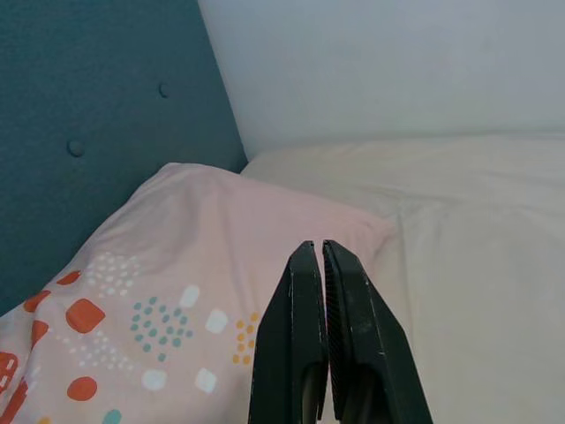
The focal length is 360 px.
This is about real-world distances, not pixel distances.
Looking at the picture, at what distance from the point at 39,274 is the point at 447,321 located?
1.634ft

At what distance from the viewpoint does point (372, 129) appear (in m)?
0.828

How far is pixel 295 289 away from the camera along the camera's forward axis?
80mm

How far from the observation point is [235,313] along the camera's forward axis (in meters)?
0.359

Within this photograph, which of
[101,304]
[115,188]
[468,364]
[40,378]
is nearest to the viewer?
[40,378]

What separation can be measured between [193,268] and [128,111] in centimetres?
30.5

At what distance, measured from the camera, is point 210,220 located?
43.7 centimetres

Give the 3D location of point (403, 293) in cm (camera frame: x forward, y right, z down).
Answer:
(49.5, 16.6, 12.0)

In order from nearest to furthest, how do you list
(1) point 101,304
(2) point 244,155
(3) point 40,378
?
(3) point 40,378 → (1) point 101,304 → (2) point 244,155

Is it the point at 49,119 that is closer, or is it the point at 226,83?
the point at 49,119

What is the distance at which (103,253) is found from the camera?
0.373m

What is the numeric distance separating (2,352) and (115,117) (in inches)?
13.43

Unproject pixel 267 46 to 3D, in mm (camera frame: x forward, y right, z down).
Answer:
(773, -35, -347)

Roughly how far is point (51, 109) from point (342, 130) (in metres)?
0.588

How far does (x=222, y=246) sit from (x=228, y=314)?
8.1 centimetres

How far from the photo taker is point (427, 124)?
79.9 cm

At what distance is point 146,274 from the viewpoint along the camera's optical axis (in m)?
0.364

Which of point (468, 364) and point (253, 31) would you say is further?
point (253, 31)

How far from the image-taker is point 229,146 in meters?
0.865

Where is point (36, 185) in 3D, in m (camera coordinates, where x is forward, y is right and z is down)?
(0.414, -0.288, -0.025)

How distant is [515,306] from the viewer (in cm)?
45.1

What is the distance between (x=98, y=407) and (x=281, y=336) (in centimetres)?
27.3

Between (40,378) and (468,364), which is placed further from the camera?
(468,364)
